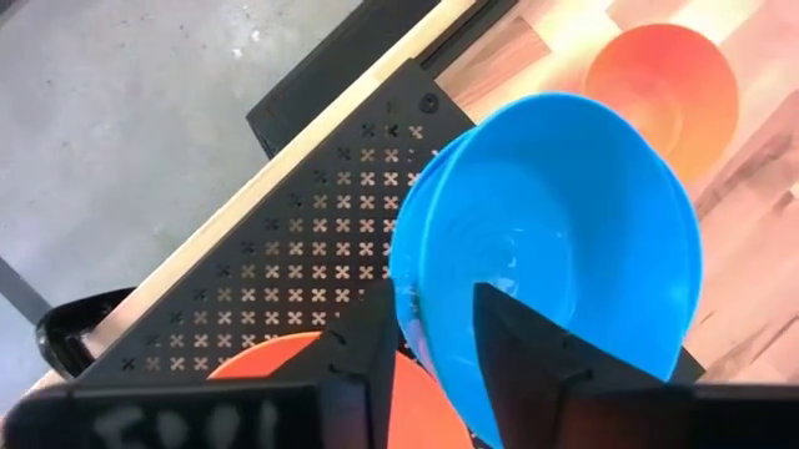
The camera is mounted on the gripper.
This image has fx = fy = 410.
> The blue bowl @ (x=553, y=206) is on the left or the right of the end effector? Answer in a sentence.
With respect to the fingers, the blue bowl @ (x=553, y=206) is located on the right.
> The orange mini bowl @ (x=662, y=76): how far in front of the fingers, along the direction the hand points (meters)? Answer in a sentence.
Only counting the approach direction, the orange mini bowl @ (x=662, y=76) is forward of the fingertip plane by 0.246 m.
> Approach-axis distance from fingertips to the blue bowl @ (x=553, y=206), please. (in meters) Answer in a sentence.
The gripper's remaining advance to be level with the blue bowl @ (x=553, y=206) is 0.076 m.
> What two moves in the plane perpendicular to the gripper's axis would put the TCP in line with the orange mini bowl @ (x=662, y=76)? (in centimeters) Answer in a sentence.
The sideways and vertical offset from the gripper's axis to the orange mini bowl @ (x=662, y=76) is 19.6 cm right and 6.0 cm up.
